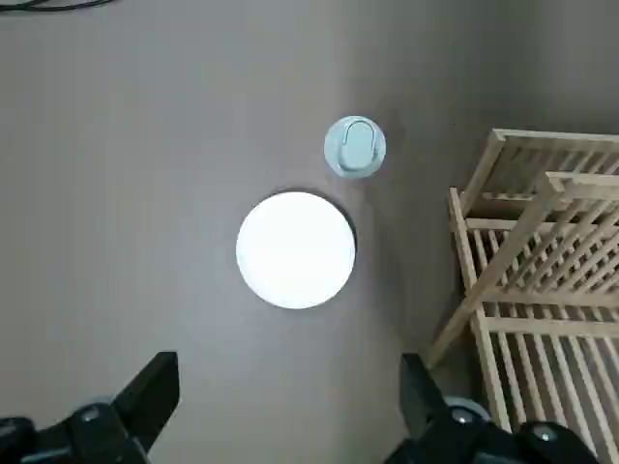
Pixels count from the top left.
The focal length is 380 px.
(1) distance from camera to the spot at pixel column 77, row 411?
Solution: The spot at pixel column 77, row 411 sits about 4 inches away.
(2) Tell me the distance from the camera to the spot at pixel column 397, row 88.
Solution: Estimated at 22 inches.
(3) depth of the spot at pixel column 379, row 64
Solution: Roughly 22 inches.
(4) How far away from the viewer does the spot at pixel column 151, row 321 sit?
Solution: The depth is 24 inches.
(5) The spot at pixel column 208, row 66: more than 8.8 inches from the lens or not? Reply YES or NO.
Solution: YES
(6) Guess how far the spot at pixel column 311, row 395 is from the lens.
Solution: 25 inches.
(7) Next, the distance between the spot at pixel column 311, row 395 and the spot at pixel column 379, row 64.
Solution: Approximately 21 inches.
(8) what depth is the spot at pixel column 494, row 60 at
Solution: Maybe 22 inches.
